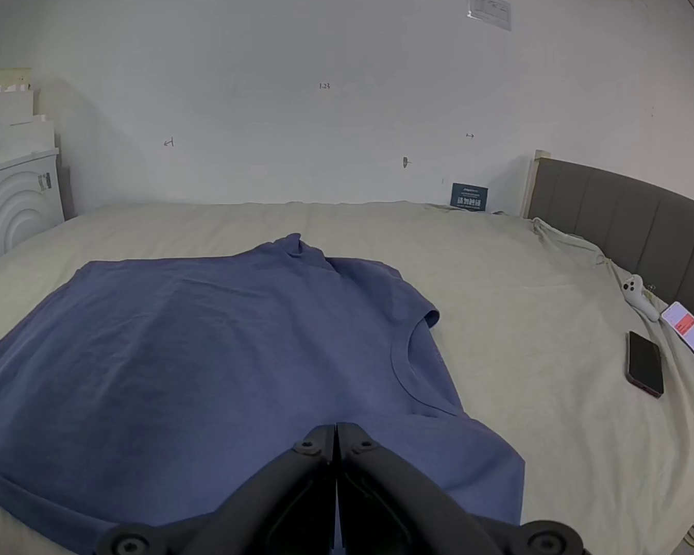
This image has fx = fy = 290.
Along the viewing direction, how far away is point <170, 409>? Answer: The estimated depth of point <170, 409> from the camera is 8.5 in.
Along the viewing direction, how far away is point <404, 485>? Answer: The estimated depth of point <404, 485> from the camera is 2.4 in.
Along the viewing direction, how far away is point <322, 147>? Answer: The estimated depth of point <322, 147> from the camera is 42.0 in.
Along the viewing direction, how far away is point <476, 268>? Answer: The estimated depth of point <476, 268> from the camera is 21.8 in.
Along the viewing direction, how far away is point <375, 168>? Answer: The estimated depth of point <375, 168> from the camera is 44.0 in.
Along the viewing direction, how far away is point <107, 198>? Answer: The estimated depth of point <107, 198> from the camera is 40.9 in.
